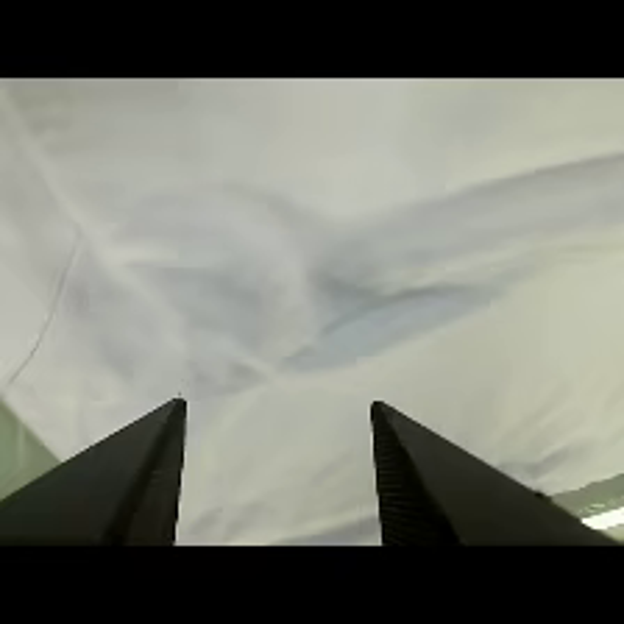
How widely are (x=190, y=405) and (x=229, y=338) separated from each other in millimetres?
33

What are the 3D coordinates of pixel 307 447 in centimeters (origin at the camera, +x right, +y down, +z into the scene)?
(0.8, 5.6, 30.0)

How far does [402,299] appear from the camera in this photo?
0.266 m

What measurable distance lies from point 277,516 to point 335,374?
89 mm

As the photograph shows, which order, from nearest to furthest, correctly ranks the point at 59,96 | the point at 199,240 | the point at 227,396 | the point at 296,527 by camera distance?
the point at 59,96, the point at 199,240, the point at 227,396, the point at 296,527

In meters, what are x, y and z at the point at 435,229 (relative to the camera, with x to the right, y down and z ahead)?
(0.054, -0.035, 0.249)

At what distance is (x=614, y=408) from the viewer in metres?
0.391

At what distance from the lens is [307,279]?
0.789ft

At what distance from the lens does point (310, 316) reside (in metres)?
0.252

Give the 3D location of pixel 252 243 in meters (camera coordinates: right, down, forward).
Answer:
(-0.013, -0.026, 0.221)

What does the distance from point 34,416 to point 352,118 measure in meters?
0.146

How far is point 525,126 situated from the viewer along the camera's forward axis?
0.767 feet

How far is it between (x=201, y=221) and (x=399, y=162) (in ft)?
0.226

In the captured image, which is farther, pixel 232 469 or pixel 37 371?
pixel 232 469

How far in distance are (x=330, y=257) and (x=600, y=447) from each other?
0.886 ft

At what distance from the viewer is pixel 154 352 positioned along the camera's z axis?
235 mm

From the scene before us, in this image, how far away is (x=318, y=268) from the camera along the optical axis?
239 mm

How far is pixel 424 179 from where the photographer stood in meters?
0.232

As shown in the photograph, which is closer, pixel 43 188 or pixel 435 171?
pixel 43 188

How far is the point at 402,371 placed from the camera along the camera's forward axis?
0.294 meters

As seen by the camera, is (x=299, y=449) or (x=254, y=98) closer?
(x=254, y=98)

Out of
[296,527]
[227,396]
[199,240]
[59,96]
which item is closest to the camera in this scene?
[59,96]

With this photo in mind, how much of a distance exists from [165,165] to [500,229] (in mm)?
138
